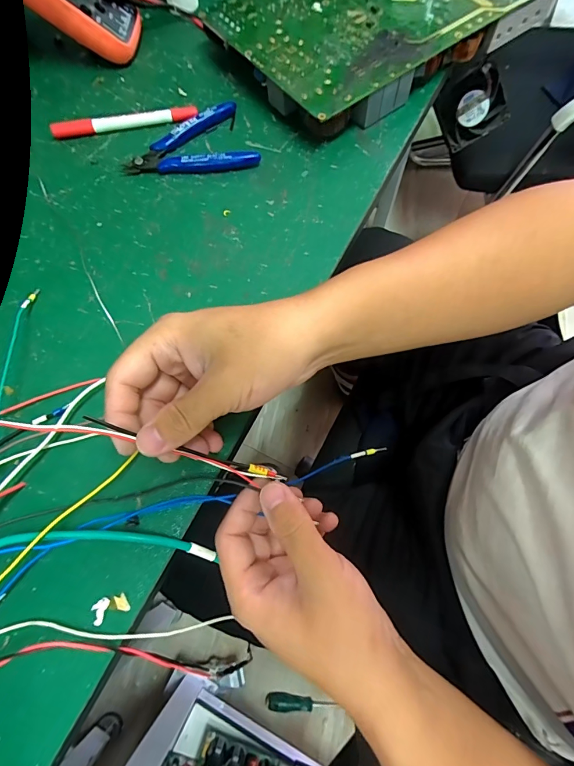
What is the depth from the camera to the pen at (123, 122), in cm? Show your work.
Edges: (50, 132), (198, 112)
Actual size across the line of sight ≈ 14.1 cm
Apparent size = √((198 − 50)² + (132 − 112)²) = 149 px
Focal length ≈ 380 px
Depth = focal length × actual size / apparent size = 380 × 14.1 / 149 = 36.0 cm
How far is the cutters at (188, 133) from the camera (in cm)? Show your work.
Edges: (123, 171), (260, 156)
Actual size across the line of sight ≈ 12.8 cm
Apparent size = √((260 − 123)² + (171 − 156)²) = 138 px
Depth = focal length × actual size / apparent size = 380 × 12.8 / 138 = 35.2 cm
